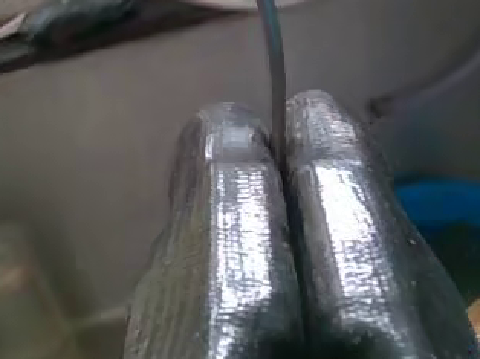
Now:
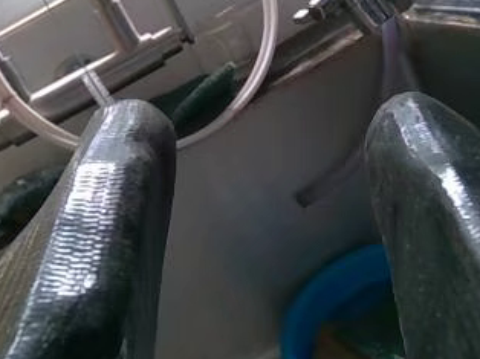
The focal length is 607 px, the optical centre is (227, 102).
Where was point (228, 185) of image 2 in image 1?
[300, 68]
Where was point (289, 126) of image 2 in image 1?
[390, 20]
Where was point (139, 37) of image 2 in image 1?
out of view
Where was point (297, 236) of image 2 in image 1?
hidden
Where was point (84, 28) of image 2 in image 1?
out of view
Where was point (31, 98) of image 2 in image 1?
out of view
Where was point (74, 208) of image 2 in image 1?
on the gripper
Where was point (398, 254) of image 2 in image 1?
on the gripper
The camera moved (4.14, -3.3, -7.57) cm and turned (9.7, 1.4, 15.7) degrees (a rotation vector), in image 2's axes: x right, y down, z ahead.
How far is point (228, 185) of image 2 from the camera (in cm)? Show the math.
In image 1: (300, 68)
Lens distortion: small
With the camera's turn undone = (300, 68) rotated by (-9.7, -1.4, -15.7) degrees = (287, 153)
Shift in x = 287 - 228 = 59 px
Pixels from centre = 287 - 227 = 60 px
Depth = (focal length × move right - pixels from centre × move ahead) / shift = (607 × 4.14 - 60 × (-7.57)) / 59 = (2512.98 - (-454.2)) / 59 = 2967.18 / 59 = 50.3 cm
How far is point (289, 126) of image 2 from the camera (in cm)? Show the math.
In image 1: (390, 20)
Lens distortion: small
With the camera's turn undone = (390, 20) rotated by (-9.7, -1.4, -15.7) degrees = (358, 84)
Shift in x = 358 - 289 = 69 px
Pixels from centre = 358 - 227 = 131 px
Depth = (focal length × move right - pixels from centre × move ahead) / shift = (607 × 4.14 - 131 × (-7.57)) / 69 = (2512.98 - (-991.67)) / 69 = 3504.65 / 69 = 50.8 cm
